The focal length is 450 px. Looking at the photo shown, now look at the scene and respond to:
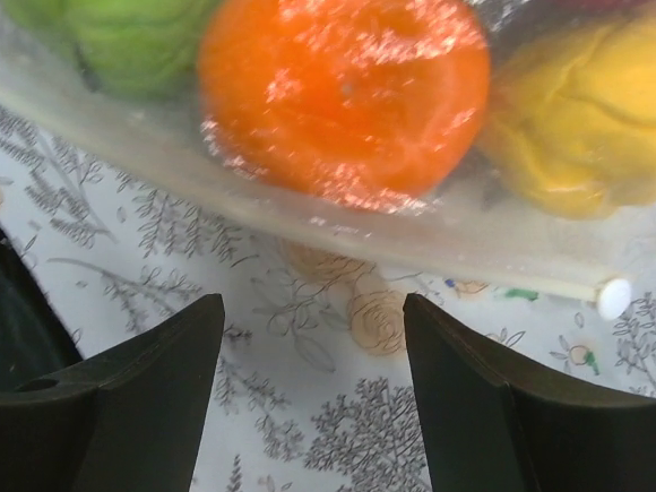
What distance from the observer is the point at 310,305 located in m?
0.179

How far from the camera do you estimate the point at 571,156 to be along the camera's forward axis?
0.126 meters

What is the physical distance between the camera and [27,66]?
170 millimetres

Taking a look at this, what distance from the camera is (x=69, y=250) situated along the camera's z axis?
17.6 cm

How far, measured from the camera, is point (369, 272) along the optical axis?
7.01 inches

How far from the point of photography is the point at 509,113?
0.128 metres

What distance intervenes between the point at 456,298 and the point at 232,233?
3.67 inches

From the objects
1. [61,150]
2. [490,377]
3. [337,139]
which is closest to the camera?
[490,377]

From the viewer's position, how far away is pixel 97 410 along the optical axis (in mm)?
66

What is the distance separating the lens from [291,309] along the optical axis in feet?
0.588

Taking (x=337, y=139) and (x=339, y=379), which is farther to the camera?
(x=339, y=379)

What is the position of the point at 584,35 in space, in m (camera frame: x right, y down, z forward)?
(0.066, -0.054, 0.115)

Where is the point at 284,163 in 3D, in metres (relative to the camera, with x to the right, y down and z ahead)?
(-0.010, -0.020, 0.106)

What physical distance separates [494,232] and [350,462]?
0.366ft

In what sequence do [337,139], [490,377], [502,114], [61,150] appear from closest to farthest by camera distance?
[490,377]
[337,139]
[502,114]
[61,150]

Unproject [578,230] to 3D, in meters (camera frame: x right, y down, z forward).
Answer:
(0.099, -0.006, 0.177)

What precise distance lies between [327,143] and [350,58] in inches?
0.75

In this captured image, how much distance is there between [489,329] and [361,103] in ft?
0.385

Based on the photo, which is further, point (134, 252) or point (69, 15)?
point (134, 252)

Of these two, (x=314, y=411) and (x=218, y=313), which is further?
(x=314, y=411)

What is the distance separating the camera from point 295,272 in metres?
0.178
